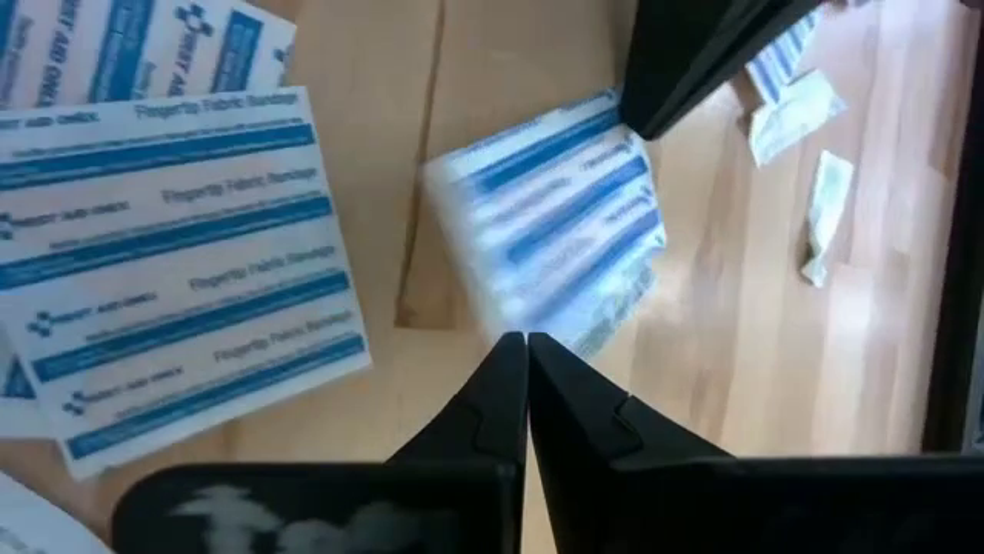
the depth at the wider striped packet sheet @ (177, 263)?
It's about 9.7 cm away.

For alignment with the wider striped packet sheet @ (177, 263), what lateral step should the arm take?
About 7.2 cm to the left, I think.

Compute the up-down displacement of the wider striped packet sheet @ (177, 263) from the gripper's pointing axis in the end effector's frame.
I'd say 2.4 cm up.

